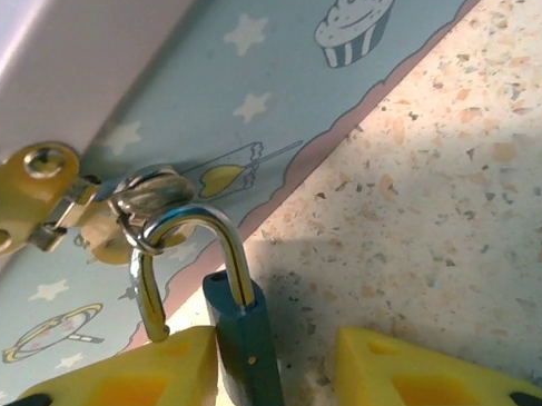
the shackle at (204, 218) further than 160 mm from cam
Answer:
no
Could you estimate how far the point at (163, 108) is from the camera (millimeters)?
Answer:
The point at (163, 108) sits about 63 mm away.
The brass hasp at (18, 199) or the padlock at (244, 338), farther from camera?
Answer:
The padlock sits farther back.
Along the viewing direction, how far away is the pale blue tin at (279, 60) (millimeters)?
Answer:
70 mm, roughly.
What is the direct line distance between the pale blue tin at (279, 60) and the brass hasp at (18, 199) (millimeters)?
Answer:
Approximately 44 mm.
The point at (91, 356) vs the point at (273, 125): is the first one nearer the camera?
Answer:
no
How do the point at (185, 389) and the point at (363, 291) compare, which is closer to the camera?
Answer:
The point at (185, 389) is nearer the lens.
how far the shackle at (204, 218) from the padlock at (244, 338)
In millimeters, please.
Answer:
Roughly 26 mm in a straight line.
